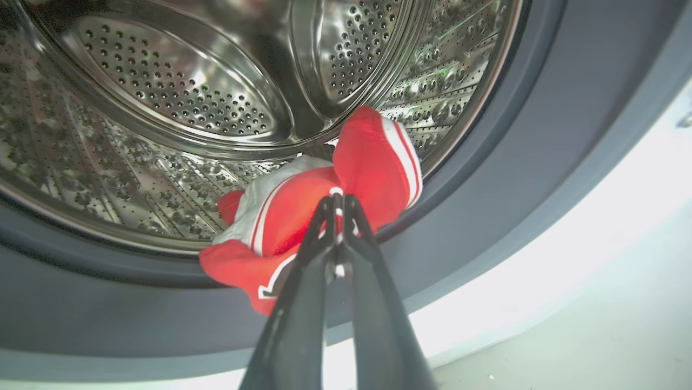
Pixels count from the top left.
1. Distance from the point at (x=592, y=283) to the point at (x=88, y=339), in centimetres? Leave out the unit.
33.8
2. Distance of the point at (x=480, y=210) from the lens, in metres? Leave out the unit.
0.198
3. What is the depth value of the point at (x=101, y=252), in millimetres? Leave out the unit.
159
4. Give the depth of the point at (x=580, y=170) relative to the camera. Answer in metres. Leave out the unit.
0.142
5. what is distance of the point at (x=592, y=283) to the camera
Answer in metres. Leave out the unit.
0.206
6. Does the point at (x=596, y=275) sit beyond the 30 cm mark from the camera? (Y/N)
N
